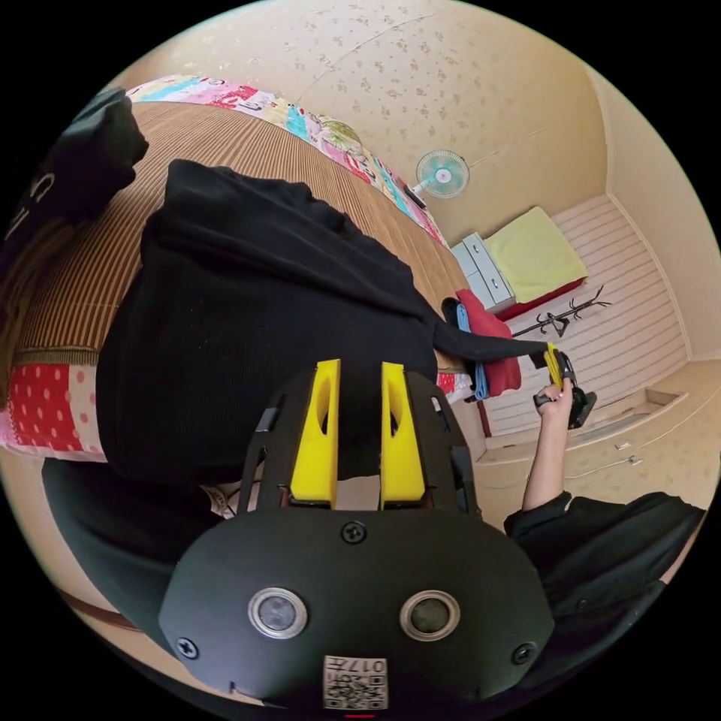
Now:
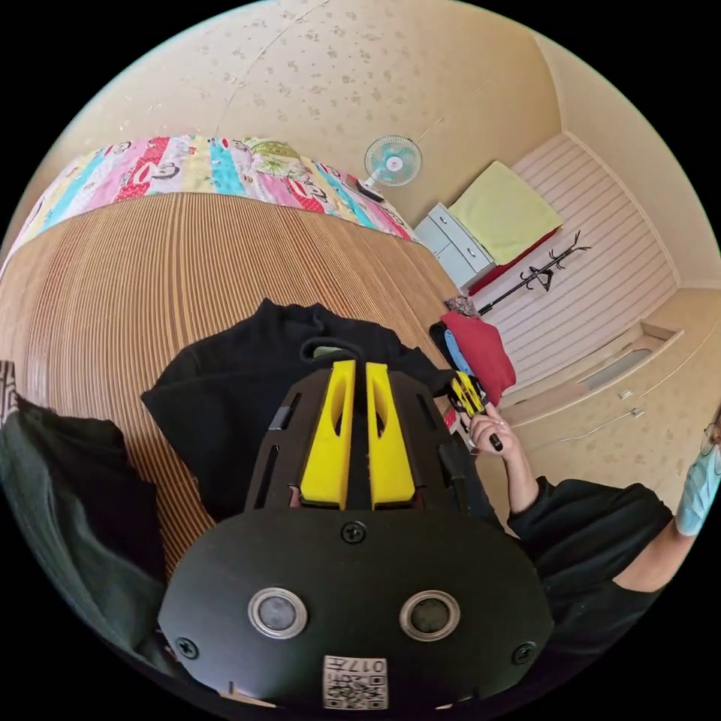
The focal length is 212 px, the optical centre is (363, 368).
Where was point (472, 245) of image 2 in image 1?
[497, 277]
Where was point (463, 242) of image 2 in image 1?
[490, 273]
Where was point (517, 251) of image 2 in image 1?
[538, 292]
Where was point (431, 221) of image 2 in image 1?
[464, 248]
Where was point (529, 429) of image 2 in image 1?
[514, 467]
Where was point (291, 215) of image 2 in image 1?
[342, 172]
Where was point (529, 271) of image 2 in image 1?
[546, 316]
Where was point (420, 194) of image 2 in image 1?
[460, 219]
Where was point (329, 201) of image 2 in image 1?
[377, 181]
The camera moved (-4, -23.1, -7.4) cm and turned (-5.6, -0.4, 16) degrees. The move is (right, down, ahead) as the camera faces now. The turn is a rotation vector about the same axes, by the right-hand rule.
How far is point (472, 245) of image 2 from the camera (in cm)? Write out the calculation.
Same point in image 1: (497, 277)
Lens distortion: too large to triangulate
Estimated depth: about 184.5 cm
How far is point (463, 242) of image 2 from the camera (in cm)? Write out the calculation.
Same point in image 1: (490, 273)
Lens distortion: too large to triangulate
Estimated depth: about 189.4 cm
